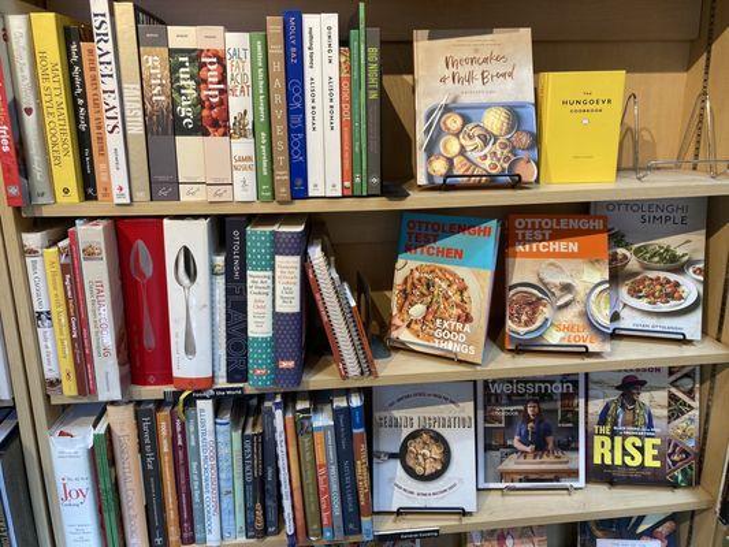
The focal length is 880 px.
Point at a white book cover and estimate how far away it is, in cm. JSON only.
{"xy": [29, 107], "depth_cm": 123.6}
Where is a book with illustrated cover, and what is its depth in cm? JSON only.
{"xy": [473, 105], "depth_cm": 137.4}
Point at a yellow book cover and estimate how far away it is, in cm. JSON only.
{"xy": [58, 105], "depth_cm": 124.6}
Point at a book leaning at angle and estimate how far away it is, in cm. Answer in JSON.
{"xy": [443, 285], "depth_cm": 145.4}
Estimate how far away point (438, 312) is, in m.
1.458
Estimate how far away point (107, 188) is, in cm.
129.1
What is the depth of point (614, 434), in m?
1.582
